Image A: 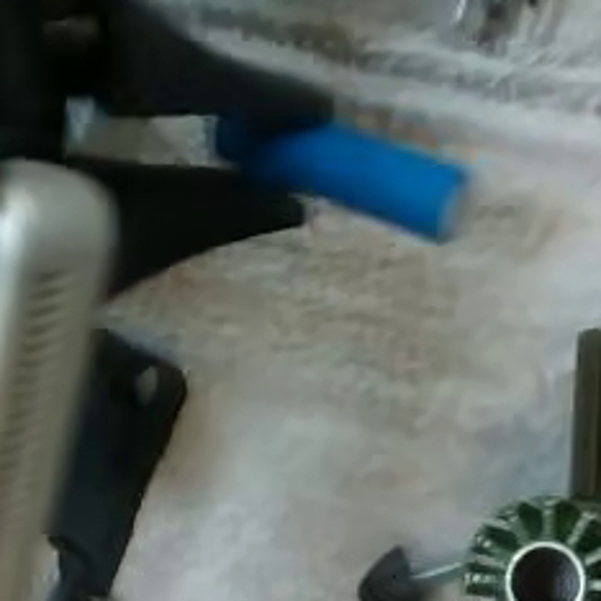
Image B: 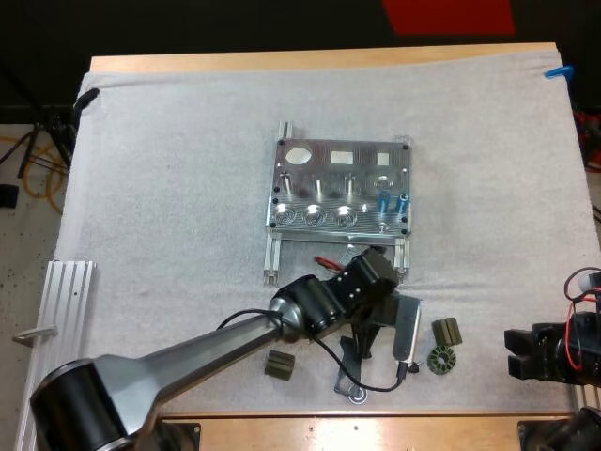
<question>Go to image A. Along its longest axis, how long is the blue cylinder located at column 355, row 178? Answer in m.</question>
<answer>about 0.062 m</answer>
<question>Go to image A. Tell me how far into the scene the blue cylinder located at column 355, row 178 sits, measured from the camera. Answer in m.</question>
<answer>about 0.361 m</answer>
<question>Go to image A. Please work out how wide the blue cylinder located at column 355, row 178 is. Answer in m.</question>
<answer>about 0.017 m</answer>
